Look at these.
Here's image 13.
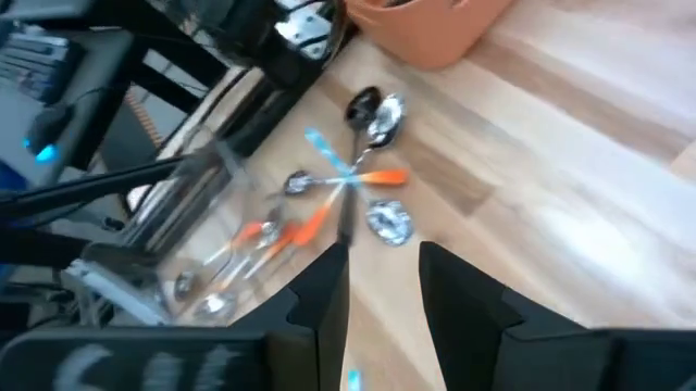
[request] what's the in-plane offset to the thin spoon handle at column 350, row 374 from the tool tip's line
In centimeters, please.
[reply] Go 1.3 centimeters to the left and 22.7 centimeters down.
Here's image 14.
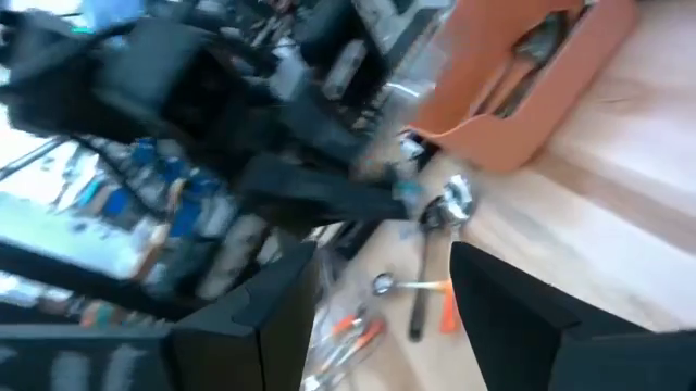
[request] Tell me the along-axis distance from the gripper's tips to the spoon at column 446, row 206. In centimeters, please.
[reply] Something like 35.8 centimeters.
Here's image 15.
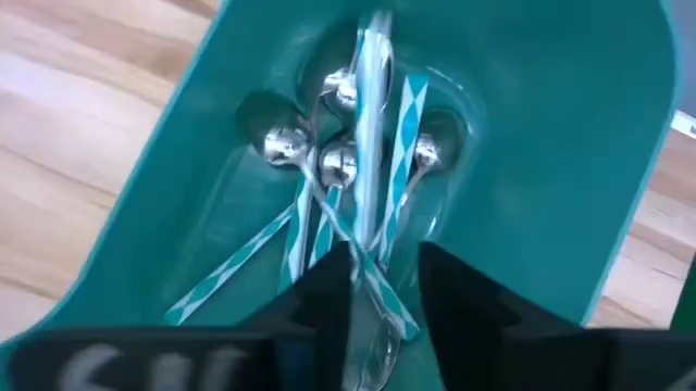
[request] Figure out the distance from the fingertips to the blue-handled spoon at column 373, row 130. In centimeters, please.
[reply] That's about 12.3 centimeters.
